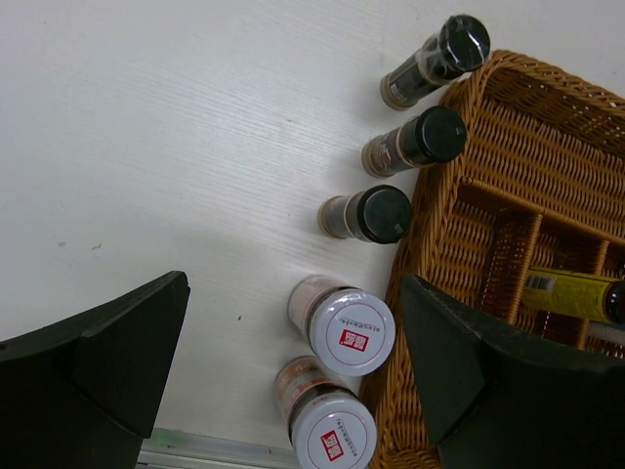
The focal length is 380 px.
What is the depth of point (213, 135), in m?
0.334
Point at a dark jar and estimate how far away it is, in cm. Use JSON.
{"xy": [456, 51], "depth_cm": 26.8}
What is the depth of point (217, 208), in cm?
33.6
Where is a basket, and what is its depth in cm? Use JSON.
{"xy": [554, 134], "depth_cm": 40.9}
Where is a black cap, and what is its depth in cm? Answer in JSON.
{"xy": [385, 209], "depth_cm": 25.9}
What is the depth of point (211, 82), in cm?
33.3
